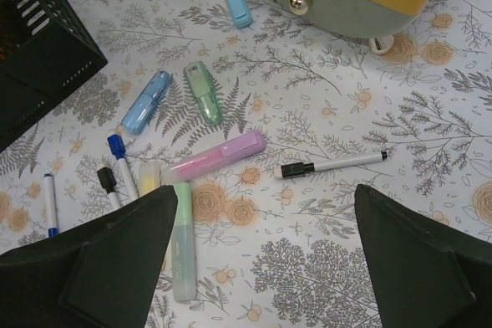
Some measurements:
Does hugging the left side of the frame give more or less clearance from the blue-capped highlighter seen at (136, 118) than hugging the right side?
less
Suppose a gust pushed the blue-capped highlighter seen at (136, 118) rightward in the camera's view. Would that bring it nearer to the pink highlighter seen at (249, 143) side to side?
yes
Pushing a blind up over this picture from the bottom, which disappears first: the green highlighter seen at (197, 75) or the pink highlighter seen at (249, 143)?
the pink highlighter
With y measured upward from the image's bottom edge, which of the green highlighter seen at (197, 75) or the pink highlighter seen at (249, 143) comes first when sorting by y descending?
the green highlighter
